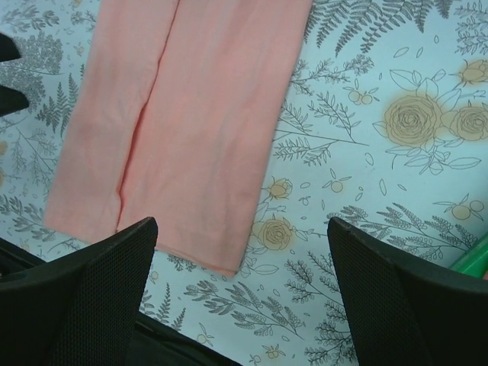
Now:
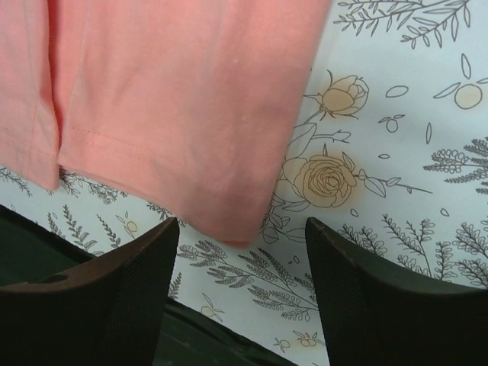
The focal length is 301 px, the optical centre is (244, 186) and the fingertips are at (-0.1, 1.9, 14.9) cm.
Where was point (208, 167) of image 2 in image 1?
[210, 224]
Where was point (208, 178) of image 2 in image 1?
[210, 231]
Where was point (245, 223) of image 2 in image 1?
[230, 258]
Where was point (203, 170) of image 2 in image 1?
[208, 226]
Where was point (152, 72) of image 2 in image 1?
[182, 178]
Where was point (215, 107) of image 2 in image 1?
[215, 193]
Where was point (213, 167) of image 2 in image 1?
[213, 224]
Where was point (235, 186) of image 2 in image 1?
[225, 235]
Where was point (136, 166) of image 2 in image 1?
[166, 230]
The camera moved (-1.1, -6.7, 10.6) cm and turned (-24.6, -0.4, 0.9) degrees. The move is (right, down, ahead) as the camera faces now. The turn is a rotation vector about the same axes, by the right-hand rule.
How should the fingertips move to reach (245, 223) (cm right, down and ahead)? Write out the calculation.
In image 1: (230, 258)
Lens distortion: small
Without the rotation = (230, 258) rotated by (24.6, 0.4, -0.9) degrees = (232, 127)
Shift in y = 127 - 223 = -96 px
Pixels from centre = 127 - 186 = -59 px
Depth = (focal length * move down - pixels from centre * move ahead) / shift = (301 * (-6.7) - (-59) * 10.6) / (-96) = (-2016.7 - (-625.4)) / (-96) = -1391.3 / (-96) = 14.5 cm
Right of the camera = (x - centre x) * depth / focal length = (245 - 244) * 14.5 / 301 = 0.0 cm
Down from the camera = (y - centre y) * depth / focal length = (223 - 186) * 14.5 / 301 = 1.8 cm
From the fingertips = (right, down, depth) - fingertips = (0.0, 1.8, 14.5) - (-0.1, 1.9, 14.9) = (0.1, -0.1, -0.4) cm
Between the fingers? yes
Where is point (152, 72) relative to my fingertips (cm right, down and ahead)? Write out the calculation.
In image 1: (182, 178)
Lens distortion: small
Without the rotation = (182, 178) rotated by (24.6, 0.4, -0.9) degrees = (176, 40)
Shift in y = 40 - 72 = -32 px
Pixels from centre = 40 - 186 = -146 px
Depth = (focal length * move down - pixels from centre * move ahead) / shift = (301 * (-6.7) - (-146) * 10.6) / (-32) = (-2016.7 - (-1547.6)) / (-32) = -469.1 / (-32) = 14.7 cm
Right of the camera = (x - centre x) * depth / focal length = (152 - 244) * 14.7 / 301 = -4.5 cm
Down from the camera = (y - centre y) * depth / focal length = (72 - 186) * 14.7 / 301 = -5.6 cm
From the fingertips = (right, down, depth) - fingertips = (-4.5, -5.6, 14.7) - (-0.1, 1.9, 14.9) = (-4.4, -7.5, -0.2) cm
Between the fingers? no
